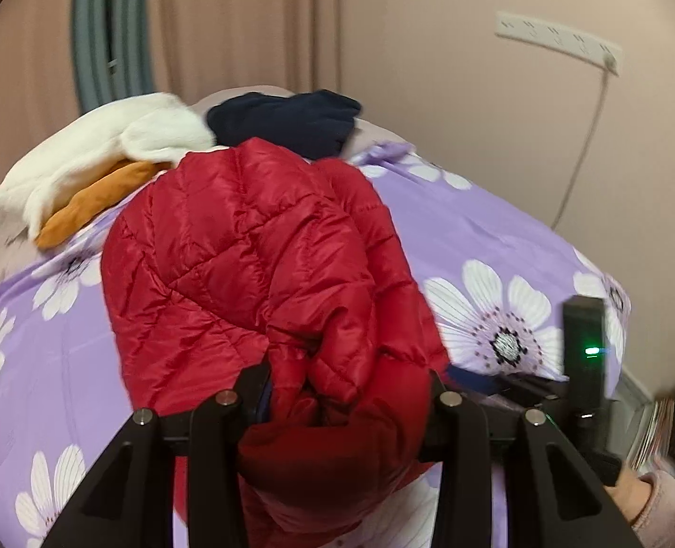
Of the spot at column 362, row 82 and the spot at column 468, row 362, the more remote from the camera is the spot at column 362, row 82.
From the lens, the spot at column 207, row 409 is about 7.2 cm away.
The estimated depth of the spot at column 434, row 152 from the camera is 106.2 cm.
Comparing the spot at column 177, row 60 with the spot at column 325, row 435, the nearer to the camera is the spot at column 325, row 435.
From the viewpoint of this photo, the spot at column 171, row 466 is 6.1 cm away.
